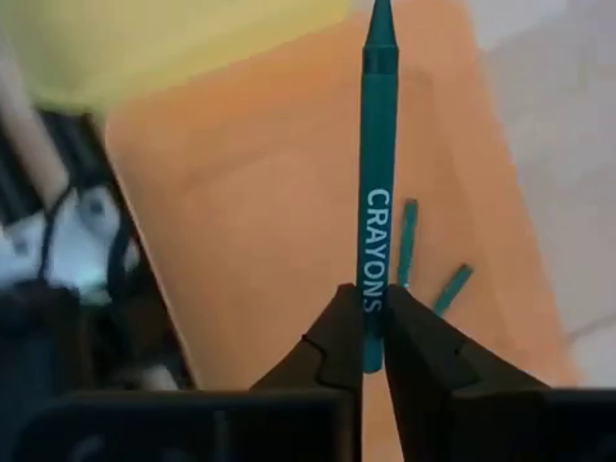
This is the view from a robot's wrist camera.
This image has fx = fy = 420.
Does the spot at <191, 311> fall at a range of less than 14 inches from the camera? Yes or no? Yes
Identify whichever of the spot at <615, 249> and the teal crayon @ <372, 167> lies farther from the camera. The spot at <615, 249>.
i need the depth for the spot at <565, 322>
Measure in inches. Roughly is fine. Its depth is about 10 inches.
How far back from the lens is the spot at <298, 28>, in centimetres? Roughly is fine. 26 centimetres.
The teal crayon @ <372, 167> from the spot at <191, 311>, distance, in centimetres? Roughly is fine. ~23 centimetres
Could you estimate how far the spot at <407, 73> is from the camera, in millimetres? It's about 254 millimetres away.
